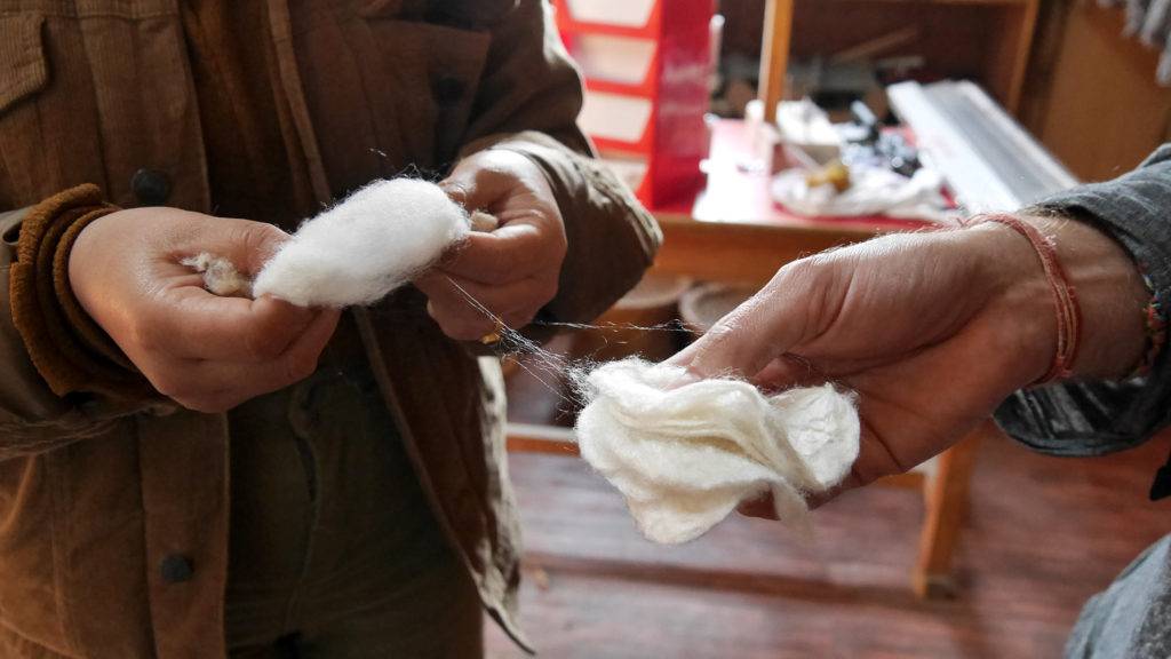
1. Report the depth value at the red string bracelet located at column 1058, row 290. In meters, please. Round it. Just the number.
0.44
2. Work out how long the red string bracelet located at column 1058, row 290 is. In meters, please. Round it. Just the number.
0.07
